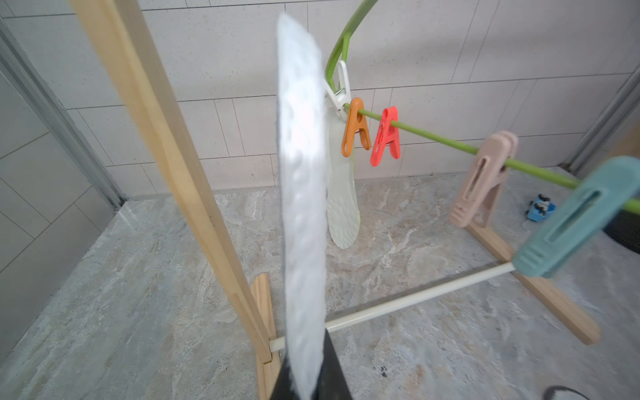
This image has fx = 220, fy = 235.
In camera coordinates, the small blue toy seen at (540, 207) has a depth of 45 centimeters.
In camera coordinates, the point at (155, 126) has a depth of 10 centimeters.
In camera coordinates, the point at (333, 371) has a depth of 7 centimeters.
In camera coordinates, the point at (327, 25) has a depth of 39 centimeters.
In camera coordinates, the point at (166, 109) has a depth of 10 centimeters.
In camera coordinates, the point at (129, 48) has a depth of 9 centimeters.
